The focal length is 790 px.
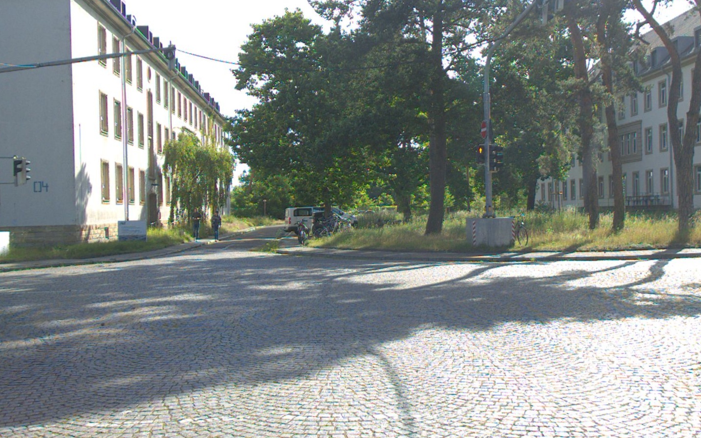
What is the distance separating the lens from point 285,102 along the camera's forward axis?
4434 centimetres

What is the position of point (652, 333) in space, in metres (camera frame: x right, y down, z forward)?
(3.64, 1.32, 9.45)

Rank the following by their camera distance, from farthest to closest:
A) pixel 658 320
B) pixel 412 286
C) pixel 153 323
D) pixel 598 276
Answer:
pixel 598 276
pixel 412 286
pixel 153 323
pixel 658 320

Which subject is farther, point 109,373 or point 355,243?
point 355,243

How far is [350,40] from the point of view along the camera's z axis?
99.7 feet

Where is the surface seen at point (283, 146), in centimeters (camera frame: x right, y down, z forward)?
(-405, -417, 4792)

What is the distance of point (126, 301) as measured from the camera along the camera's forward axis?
46.6 ft

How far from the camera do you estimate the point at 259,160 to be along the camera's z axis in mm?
45128

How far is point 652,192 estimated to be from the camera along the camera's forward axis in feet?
221

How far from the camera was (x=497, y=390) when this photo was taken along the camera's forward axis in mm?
6602

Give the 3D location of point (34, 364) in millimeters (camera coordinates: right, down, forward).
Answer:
(-3369, 1476, 8583)

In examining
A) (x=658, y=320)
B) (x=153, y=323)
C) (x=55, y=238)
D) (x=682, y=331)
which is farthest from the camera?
(x=55, y=238)

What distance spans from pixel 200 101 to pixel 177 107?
1122 cm

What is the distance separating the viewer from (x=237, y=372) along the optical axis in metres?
7.56

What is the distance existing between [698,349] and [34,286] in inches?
566

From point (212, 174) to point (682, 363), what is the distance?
50149 mm

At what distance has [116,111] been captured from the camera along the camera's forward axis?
45.9m

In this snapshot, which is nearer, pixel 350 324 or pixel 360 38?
pixel 350 324

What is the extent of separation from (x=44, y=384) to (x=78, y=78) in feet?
109

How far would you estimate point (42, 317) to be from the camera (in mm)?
12578

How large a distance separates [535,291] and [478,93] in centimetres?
1878

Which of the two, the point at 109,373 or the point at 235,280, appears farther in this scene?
the point at 235,280

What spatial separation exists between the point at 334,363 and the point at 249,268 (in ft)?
45.8
